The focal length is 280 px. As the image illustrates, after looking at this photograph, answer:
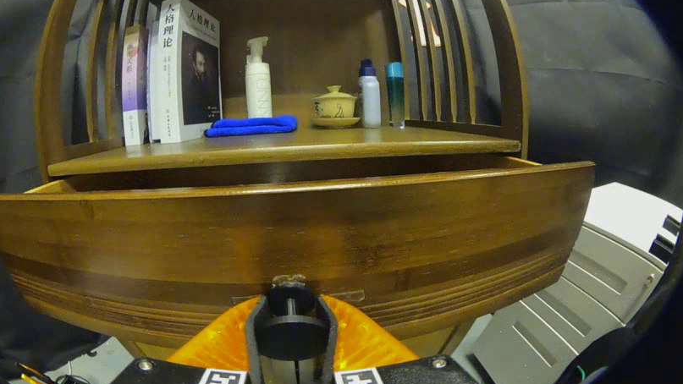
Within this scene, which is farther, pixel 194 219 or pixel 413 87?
pixel 413 87

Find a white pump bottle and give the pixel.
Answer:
[258,79]

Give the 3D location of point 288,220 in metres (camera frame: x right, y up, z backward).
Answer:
(-0.026, -0.016, -0.134)

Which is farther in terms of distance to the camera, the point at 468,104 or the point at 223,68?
the point at 223,68

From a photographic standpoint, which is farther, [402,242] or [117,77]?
[117,77]

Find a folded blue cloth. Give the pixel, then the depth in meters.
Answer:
(250, 125), 0.397 meters

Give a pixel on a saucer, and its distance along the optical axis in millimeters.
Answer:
(336,123), 448 millimeters

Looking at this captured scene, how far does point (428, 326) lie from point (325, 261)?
109mm

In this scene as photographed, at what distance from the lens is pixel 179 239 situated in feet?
0.41

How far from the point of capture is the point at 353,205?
13.8cm

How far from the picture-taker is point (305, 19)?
1.583 feet

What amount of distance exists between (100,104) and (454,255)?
0.47 m

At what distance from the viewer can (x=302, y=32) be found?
0.49 meters

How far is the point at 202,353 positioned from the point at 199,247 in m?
0.07

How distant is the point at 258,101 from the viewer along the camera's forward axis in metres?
0.42

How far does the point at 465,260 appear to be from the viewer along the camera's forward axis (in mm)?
169

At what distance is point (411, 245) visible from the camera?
154 millimetres

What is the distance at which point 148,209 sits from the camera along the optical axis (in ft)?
0.38

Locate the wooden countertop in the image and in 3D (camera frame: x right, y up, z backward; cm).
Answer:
[283, 147], at (-4.8, 4.3, -22.6)

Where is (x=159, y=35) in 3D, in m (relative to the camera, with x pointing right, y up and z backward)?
(-0.246, 0.259, -0.269)
